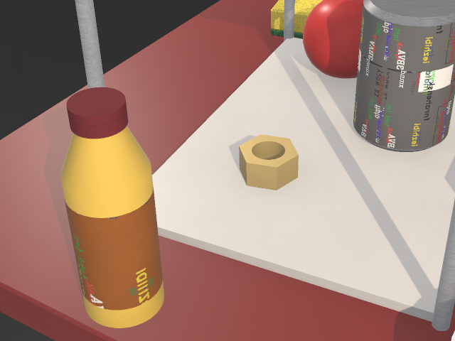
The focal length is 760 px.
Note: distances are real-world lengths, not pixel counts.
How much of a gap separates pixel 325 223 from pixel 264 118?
0.141m

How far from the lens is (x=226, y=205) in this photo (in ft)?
1.734

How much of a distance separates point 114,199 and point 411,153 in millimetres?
271

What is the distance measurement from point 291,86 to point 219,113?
77mm

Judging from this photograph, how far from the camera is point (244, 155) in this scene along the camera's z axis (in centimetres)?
54.3

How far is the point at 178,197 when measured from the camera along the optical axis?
53.7 centimetres

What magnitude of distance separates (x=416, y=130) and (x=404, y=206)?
0.069 meters

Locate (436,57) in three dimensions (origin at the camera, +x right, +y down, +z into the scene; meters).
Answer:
(0.146, -0.079, 0.528)

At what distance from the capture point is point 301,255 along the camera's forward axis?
48.4 centimetres

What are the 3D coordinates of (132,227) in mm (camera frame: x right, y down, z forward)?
(-51, 31, 408)

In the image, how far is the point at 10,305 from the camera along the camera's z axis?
487mm

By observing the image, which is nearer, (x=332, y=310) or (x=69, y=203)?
(x=69, y=203)

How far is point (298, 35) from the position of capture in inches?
29.76

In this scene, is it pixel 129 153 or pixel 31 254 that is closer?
pixel 129 153

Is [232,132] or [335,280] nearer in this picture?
[335,280]

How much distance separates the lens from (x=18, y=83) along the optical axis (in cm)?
258.6

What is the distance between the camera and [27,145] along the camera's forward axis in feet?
2.005

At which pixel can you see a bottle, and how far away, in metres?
(111,212), 0.397 metres
